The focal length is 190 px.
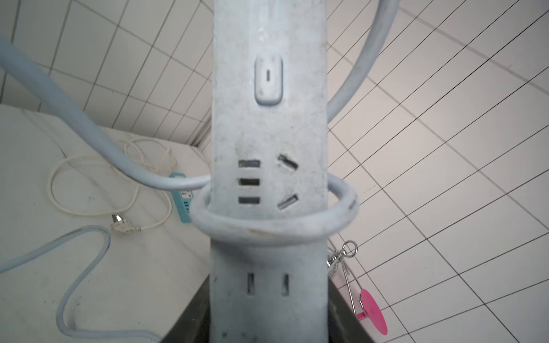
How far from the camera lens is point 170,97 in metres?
0.672

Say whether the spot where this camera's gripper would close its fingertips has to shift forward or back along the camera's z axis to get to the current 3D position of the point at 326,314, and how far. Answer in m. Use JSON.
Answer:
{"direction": "back", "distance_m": 0.019}

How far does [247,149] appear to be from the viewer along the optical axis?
0.076m

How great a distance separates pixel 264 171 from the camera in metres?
0.076

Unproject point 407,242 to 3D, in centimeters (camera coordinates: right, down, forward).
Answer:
(32.9, 15.6, 44.9)

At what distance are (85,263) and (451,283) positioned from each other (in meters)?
0.730

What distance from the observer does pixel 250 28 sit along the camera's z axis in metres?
0.076

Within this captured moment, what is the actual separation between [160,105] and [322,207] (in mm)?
750

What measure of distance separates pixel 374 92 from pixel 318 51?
0.531 meters

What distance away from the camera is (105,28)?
0.459 meters

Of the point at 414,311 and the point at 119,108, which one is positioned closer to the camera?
the point at 414,311

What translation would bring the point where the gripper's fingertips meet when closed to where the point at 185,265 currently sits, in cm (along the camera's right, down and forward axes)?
(-20.7, 17.3, 39.2)

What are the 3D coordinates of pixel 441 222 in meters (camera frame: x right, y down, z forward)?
(0.382, 0.104, 0.420)

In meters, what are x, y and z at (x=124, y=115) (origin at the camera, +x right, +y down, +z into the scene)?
(-0.469, -0.172, 0.633)

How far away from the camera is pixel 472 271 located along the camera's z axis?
388 millimetres

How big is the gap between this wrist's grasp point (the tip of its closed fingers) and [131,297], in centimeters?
42.3

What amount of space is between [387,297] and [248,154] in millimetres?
566

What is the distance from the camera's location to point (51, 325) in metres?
0.287

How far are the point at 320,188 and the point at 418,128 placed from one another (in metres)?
0.519

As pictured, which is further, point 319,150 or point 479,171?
point 479,171

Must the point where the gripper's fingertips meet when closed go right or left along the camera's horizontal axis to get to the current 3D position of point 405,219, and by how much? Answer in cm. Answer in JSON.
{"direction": "right", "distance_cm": 32.8}

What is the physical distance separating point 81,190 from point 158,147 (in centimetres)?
27.9

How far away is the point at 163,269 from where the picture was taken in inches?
17.51

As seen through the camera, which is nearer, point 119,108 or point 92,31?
point 92,31

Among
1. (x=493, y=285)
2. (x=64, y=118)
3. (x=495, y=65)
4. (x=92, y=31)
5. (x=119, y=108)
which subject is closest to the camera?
(x=64, y=118)

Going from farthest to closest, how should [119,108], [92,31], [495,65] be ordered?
1. [119,108]
2. [92,31]
3. [495,65]

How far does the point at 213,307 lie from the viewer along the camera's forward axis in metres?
0.079
